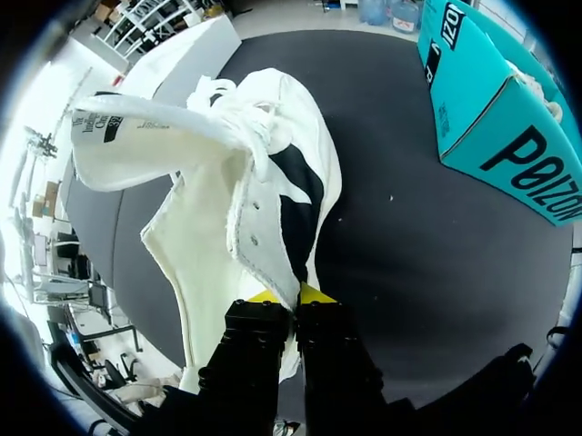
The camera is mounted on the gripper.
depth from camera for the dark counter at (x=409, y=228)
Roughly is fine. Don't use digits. one hundred seventy-eight millimetres
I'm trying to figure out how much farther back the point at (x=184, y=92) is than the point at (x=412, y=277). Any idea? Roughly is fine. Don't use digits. sixty-six millimetres
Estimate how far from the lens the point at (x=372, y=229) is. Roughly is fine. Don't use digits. one hundred eighty-eight millimetres
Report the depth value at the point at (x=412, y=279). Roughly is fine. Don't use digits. one hundred sixty-nine millimetres
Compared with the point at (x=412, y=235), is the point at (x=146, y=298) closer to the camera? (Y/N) N
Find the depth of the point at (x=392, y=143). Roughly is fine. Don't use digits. one hundred ninety-five millimetres
